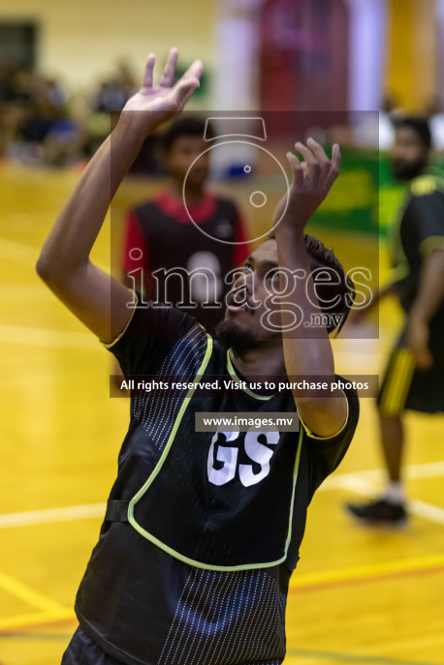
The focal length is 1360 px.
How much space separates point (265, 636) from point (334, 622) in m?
2.88

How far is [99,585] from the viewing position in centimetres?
260

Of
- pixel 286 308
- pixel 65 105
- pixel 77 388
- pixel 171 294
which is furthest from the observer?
pixel 65 105

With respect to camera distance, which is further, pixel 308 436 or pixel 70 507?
pixel 70 507

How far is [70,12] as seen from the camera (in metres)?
28.6

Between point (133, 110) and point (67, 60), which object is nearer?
point (133, 110)

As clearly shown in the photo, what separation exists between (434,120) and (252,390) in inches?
657

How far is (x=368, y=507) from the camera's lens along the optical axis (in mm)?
6644

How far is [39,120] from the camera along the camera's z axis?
2453 cm

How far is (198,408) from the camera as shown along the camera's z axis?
255 centimetres

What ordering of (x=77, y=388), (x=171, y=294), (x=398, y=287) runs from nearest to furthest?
(x=171, y=294) → (x=398, y=287) → (x=77, y=388)

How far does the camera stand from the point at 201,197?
17.0 ft

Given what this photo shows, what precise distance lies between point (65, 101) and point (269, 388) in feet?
79.8

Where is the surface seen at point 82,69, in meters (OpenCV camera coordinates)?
(-2.99, -5.66, 29.00)

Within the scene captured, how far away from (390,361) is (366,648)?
66.9 inches

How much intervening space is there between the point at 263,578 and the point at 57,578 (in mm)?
3365

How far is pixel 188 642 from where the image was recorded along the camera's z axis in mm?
2506

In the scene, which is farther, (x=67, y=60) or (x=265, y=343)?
(x=67, y=60)

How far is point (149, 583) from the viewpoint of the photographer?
2.53 metres

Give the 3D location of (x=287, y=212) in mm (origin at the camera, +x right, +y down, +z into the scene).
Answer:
(108, -198, 2226)

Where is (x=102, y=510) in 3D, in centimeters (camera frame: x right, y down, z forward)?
(-59, 88, 676)

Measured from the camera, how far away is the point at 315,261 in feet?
7.78

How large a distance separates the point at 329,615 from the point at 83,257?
333cm
